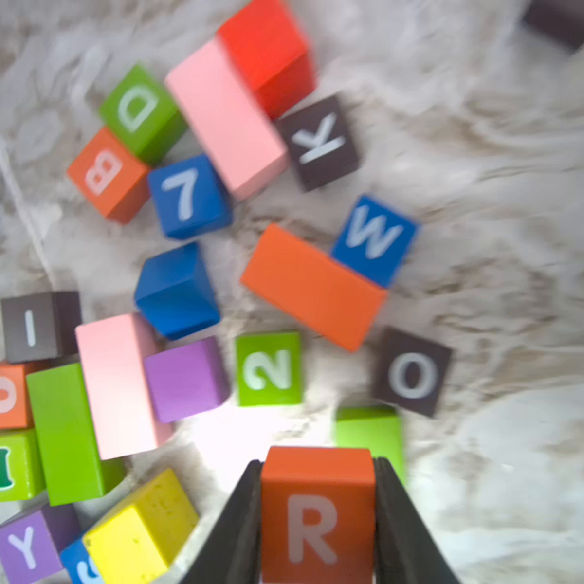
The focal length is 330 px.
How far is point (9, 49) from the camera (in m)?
0.173
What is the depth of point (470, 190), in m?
0.152
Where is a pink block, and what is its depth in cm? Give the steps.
Location: (233, 128)
Opposite edges: (197, 138), (256, 101)
Apparent span = √((256 − 197)² + (138 − 101)²) = 70 px
Physical span ≈ 3.0 cm
Distance = focal length × physical span / apparent span = 330 × 3.0 / 70 = 14.1 cm
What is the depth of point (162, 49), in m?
0.166
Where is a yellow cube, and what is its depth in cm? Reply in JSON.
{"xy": [136, 540], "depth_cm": 13.5}
